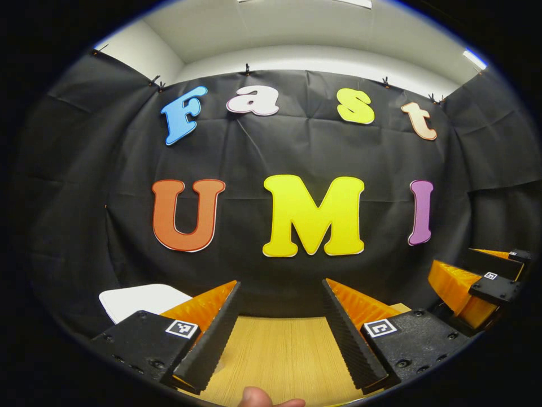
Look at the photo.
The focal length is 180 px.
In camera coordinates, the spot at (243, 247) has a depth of 56.1 centimetres.
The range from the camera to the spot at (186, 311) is 8.0 centimetres.
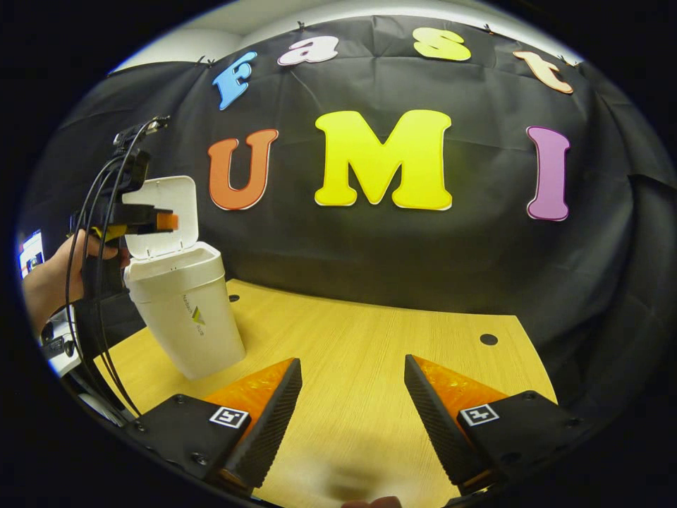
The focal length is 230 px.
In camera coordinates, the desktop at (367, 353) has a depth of 49.3 centimetres.
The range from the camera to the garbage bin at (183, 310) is 33.0 centimetres.
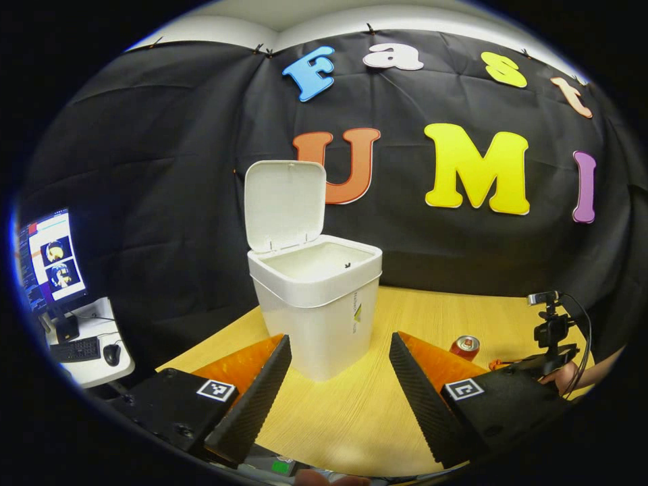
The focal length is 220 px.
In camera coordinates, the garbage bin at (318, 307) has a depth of 27.6 centimetres.
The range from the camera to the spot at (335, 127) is 63.4 centimetres.
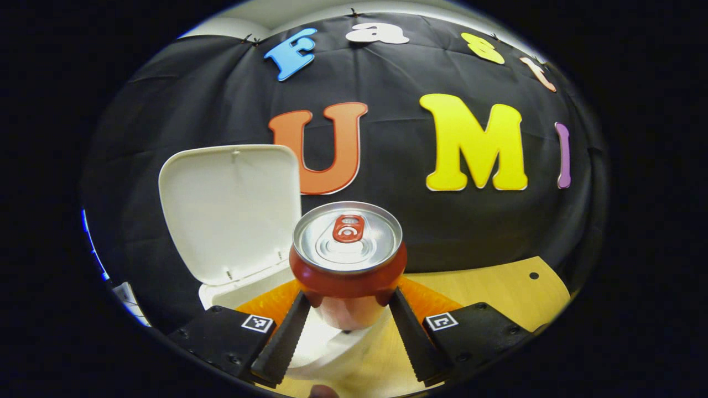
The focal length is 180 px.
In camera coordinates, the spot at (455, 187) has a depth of 39.5 centimetres.
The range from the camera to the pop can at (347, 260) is 8.3 centimetres.
